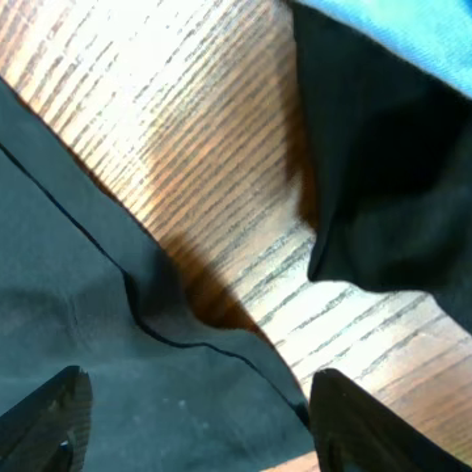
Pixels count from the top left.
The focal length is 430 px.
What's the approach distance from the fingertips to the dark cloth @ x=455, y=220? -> That'd be 2 cm.
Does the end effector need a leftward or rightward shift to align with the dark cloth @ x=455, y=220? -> Going by the photo, right.
